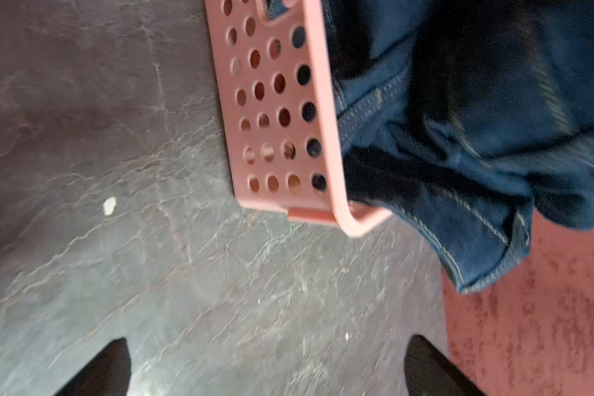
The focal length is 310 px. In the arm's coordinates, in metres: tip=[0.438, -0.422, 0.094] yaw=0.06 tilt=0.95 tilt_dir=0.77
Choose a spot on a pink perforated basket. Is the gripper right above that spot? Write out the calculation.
Pink perforated basket: pixel (271, 57)
Spot straight below the gripper: (139, 301)
Gap right in the picture ~ 0.035 m
Gap up in the picture ~ 0.108 m
Picture right, in the arm's axes = (cos(yaw), sin(yaw)) = (cos(0.06), sin(0.06)) = (0.998, 0.060)
Picture up, in the arm's axes = (-sin(yaw), cos(yaw)) = (-0.060, 0.998)
Move = gap right * picture right + gap up * picture up = 0.035 * (0.998, 0.060) + 0.108 * (-0.060, 0.998) = (0.028, 0.110) m
New position = tip + move = (0.438, -0.422) + (0.028, 0.110) = (0.466, -0.312) m
Distance to move = sqrt(0.028**2 + 0.110**2) = 0.114 m
Lined up (within 0.02 m)? 0.114 >= 0.02, so no
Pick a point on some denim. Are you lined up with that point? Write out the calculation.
Denim: pixel (521, 26)
Spot straight below the gripper: (139, 301)
Gap right in the picture ~ 0.102 m
Gap up in the picture ~ 0.116 m
Picture right, in the arm's axes = (cos(yaw), sin(yaw)) = (cos(0.06), sin(0.06)) = (0.998, 0.060)
Picture up, in the arm's axes = (-sin(yaw), cos(yaw)) = (-0.060, 0.998)
Move = gap right * picture right + gap up * picture up = 0.102 * (0.998, 0.060) + 0.116 * (-0.060, 0.998) = (0.095, 0.122) m
New position = tip + move = (0.438, -0.422) + (0.095, 0.122) = (0.533, -0.300) m
Distance to move = sqrt(0.095**2 + 0.122**2) = 0.155 m
Lined up (within 0.02 m)? 0.155 >= 0.02, so no
